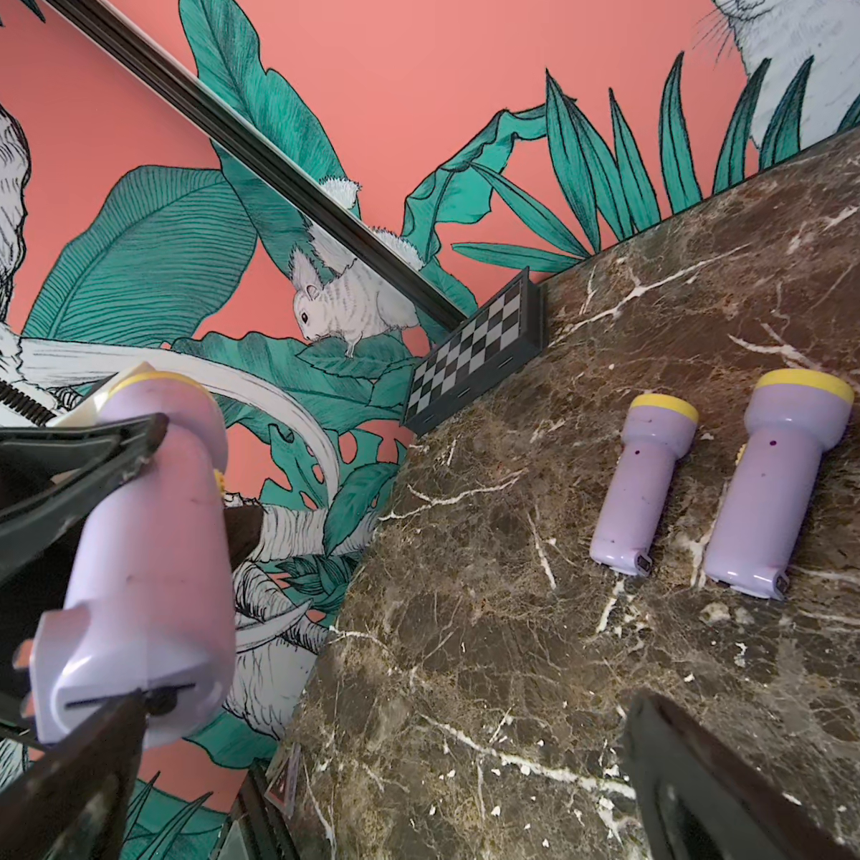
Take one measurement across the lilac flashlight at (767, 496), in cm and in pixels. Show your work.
True size ≈ 12.2 cm
Opposite edges: (734, 588), (813, 371)
Size in pixels = √((813 − 734)² + (588 − 371)²) = 231 px
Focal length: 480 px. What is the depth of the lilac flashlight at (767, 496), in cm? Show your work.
Depth = focal length × true size / size in pixels = 480 × 12.2 / 231 = 25.4 cm
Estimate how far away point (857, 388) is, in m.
0.288
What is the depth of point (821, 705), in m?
0.234
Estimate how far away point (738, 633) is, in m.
0.277
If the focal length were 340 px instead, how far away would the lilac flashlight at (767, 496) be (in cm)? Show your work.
Depth = focal length × true size / size in pixels = 340 × 12.2 / 231 = 18.0 cm
